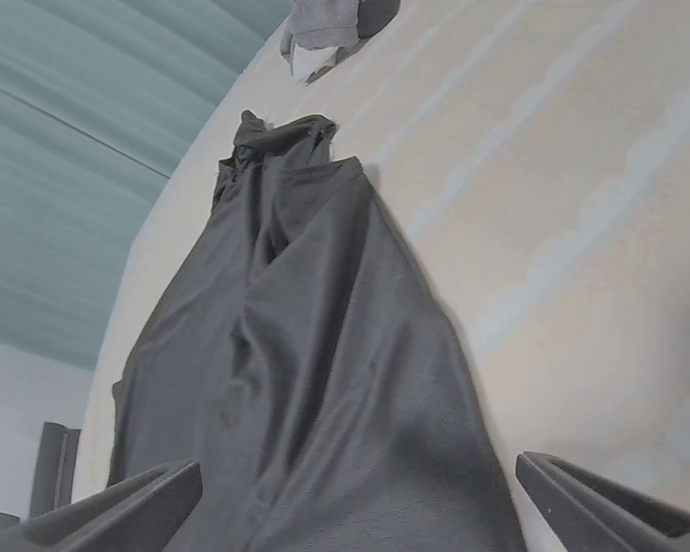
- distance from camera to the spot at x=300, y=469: 15.7 cm
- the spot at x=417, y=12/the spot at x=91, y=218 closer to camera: the spot at x=417, y=12
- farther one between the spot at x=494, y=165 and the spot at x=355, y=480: the spot at x=494, y=165
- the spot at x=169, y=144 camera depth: 145.7 cm
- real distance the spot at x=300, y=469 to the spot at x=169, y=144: 168.6 cm
